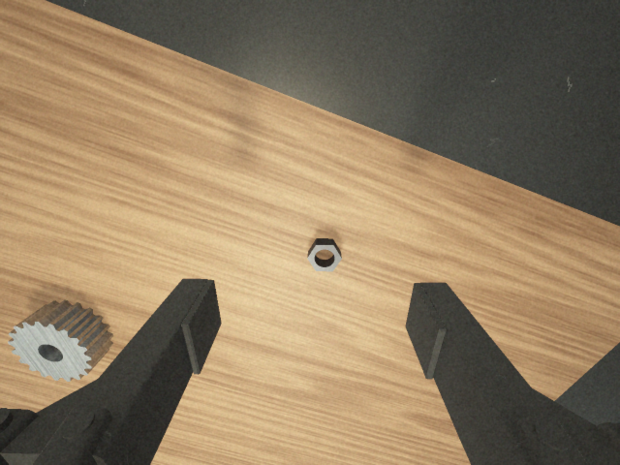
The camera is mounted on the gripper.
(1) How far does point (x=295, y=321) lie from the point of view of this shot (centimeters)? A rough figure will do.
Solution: Maybe 18 cm.
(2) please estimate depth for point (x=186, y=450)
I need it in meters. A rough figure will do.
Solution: 0.24 m from the camera.
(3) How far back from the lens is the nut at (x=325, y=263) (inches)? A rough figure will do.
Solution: Maybe 6 in.
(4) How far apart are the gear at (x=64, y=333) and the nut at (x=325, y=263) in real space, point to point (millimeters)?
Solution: I get 158 mm.
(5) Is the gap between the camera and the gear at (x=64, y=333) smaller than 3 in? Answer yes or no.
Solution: no
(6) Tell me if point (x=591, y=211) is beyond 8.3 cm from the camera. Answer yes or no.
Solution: yes
